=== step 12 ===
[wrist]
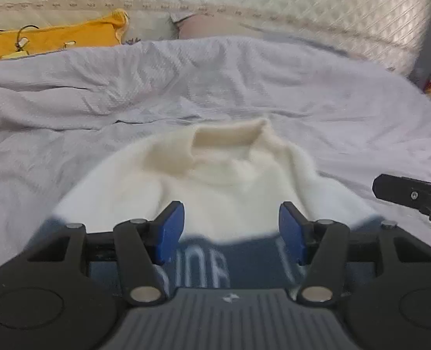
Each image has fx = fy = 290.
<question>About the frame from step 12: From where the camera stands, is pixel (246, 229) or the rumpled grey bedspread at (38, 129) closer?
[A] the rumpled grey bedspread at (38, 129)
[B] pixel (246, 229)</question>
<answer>[B] pixel (246, 229)</answer>
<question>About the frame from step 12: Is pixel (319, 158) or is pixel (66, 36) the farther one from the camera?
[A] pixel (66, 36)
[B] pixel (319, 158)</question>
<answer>[A] pixel (66, 36)</answer>
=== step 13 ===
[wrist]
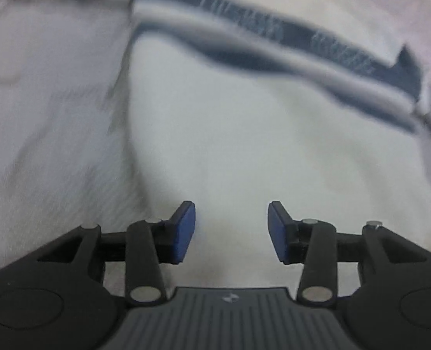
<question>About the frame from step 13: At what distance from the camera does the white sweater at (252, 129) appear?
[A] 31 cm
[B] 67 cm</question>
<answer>[A] 31 cm</answer>
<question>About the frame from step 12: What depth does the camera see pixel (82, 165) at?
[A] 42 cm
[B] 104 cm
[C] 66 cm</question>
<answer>[A] 42 cm</answer>
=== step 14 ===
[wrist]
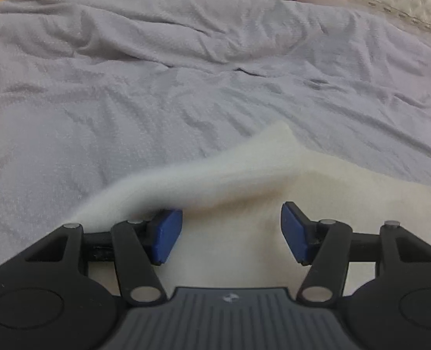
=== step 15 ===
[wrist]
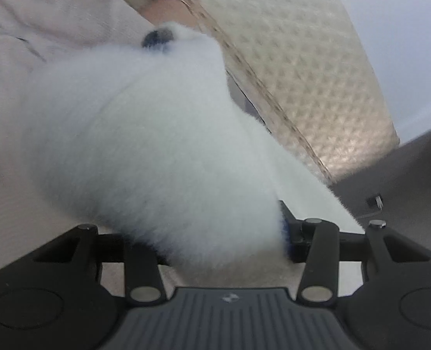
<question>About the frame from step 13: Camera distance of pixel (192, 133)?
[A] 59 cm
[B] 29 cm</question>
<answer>[B] 29 cm</answer>
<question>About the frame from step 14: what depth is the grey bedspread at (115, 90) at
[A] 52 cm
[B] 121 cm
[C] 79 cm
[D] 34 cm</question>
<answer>[D] 34 cm</answer>
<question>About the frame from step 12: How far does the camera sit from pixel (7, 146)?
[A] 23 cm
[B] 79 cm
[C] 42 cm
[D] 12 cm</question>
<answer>[C] 42 cm</answer>
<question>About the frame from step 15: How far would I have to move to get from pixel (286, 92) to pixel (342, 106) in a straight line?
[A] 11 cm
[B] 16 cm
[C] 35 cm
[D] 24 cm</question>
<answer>[D] 24 cm</answer>
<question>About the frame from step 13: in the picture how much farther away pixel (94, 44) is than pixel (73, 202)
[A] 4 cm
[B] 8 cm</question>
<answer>[B] 8 cm</answer>
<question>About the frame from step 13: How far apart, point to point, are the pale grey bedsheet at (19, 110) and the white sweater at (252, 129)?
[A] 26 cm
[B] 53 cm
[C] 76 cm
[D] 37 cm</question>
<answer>[A] 26 cm</answer>
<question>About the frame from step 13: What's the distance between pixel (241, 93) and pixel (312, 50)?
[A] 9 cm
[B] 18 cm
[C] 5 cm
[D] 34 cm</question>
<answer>[B] 18 cm</answer>
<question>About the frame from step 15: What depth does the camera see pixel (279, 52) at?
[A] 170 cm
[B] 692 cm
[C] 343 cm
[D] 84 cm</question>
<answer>[D] 84 cm</answer>
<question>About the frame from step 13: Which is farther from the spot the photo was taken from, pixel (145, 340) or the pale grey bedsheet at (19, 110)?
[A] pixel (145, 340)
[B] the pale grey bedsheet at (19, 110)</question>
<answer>[B] the pale grey bedsheet at (19, 110)</answer>
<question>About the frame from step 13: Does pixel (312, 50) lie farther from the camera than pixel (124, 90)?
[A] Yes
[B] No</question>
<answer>[A] Yes</answer>
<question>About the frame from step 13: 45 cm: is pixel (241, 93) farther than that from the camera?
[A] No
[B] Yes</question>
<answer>[A] No</answer>
